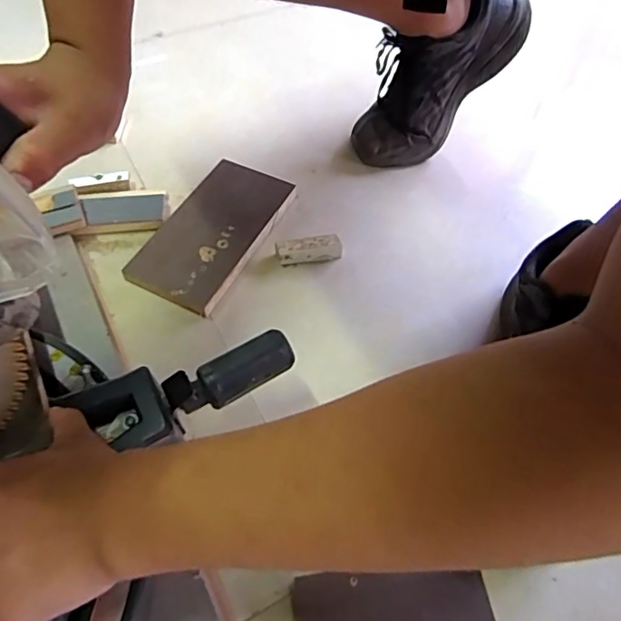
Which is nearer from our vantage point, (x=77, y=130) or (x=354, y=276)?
(x=77, y=130)

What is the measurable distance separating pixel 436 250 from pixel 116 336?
0.366 metres

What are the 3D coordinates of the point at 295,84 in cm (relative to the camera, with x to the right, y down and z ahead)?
(-2.4, -34.8, 78.3)

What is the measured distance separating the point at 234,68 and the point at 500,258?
50.7cm

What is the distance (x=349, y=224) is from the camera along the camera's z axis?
63.4cm

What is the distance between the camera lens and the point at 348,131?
713 mm

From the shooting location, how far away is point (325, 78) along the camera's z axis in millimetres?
790

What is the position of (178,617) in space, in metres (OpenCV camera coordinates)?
(-0.094, 0.216, 0.406)

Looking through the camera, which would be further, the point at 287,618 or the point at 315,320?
the point at 315,320

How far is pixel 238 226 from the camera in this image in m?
0.597

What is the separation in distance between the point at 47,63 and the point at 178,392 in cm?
24.0

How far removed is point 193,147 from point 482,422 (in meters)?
0.595

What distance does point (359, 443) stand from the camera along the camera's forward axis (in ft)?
0.705

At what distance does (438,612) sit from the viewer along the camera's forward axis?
1.339 feet

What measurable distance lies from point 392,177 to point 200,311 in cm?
30.2

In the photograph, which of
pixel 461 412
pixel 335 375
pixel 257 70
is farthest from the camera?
pixel 257 70

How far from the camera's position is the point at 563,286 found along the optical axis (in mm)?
432

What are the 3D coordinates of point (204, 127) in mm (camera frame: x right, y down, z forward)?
(-146, -254, 708)

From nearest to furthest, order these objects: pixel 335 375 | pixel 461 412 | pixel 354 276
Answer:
1. pixel 461 412
2. pixel 335 375
3. pixel 354 276

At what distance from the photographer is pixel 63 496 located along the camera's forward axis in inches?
11.37

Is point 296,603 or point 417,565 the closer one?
point 417,565

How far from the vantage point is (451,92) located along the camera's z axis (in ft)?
2.098

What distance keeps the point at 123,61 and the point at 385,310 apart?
0.356 m
